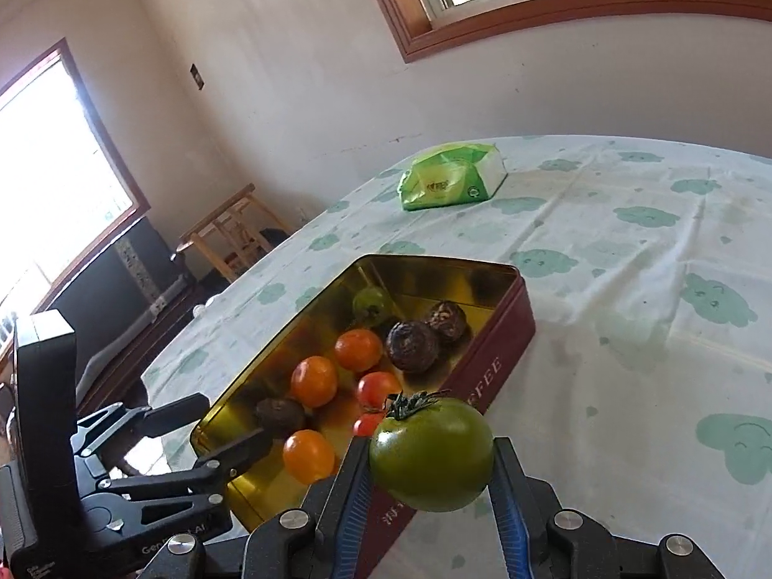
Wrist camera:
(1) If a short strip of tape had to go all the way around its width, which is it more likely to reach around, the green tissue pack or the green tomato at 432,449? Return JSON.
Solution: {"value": "the green tomato"}
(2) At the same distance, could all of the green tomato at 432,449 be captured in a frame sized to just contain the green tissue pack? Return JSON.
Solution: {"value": "yes"}
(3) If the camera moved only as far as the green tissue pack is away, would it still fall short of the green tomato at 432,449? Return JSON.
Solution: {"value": "no"}
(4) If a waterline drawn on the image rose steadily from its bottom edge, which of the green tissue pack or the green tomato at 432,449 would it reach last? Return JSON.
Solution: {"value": "the green tissue pack"}
